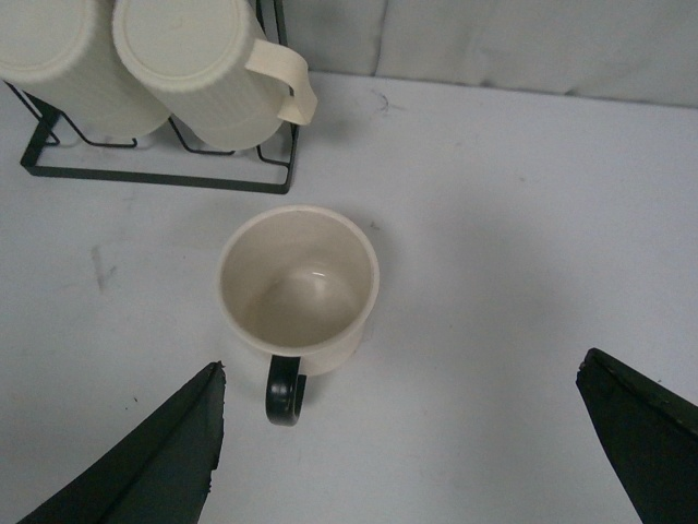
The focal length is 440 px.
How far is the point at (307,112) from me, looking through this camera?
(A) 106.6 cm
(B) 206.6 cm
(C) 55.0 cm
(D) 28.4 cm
(D) 28.4 cm
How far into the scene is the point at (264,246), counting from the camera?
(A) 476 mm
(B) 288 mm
(B) 288 mm
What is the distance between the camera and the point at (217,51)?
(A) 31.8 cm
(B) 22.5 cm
(B) 22.5 cm
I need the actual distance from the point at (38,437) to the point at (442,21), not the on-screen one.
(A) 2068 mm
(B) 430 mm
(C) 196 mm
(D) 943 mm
(B) 430 mm
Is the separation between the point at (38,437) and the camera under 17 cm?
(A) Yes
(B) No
(B) No
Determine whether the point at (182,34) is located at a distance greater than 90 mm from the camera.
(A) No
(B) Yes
(B) Yes
